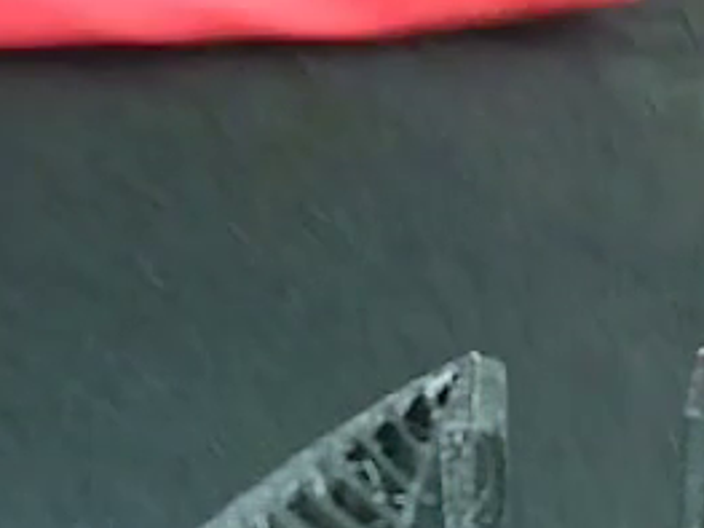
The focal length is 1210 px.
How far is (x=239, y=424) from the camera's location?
11.98 inches

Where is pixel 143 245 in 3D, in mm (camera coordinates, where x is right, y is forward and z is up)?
(-50, 308, 5)

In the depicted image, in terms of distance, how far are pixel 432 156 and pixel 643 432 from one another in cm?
8.6

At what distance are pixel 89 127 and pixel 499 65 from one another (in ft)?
0.333

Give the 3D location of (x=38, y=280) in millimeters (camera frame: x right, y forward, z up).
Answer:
(-75, 310, -4)

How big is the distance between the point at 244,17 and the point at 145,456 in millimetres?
109

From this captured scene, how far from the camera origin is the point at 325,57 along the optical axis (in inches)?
12.00

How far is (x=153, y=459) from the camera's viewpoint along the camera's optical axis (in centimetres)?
30.6

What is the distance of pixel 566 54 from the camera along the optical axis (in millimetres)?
300

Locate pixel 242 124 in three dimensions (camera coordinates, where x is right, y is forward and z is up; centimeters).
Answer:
(-2.7, 30.6, 3.4)

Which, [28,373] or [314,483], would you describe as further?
[28,373]

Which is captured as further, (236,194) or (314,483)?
(236,194)

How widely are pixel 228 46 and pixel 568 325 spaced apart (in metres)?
0.109

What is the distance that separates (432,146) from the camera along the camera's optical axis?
0.302 metres

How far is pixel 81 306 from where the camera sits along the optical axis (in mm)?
308

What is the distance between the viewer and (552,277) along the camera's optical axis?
299 millimetres

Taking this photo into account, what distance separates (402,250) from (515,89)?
49mm

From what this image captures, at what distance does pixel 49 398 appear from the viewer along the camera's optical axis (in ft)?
1.013

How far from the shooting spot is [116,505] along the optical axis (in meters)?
0.307

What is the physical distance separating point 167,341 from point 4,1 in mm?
90
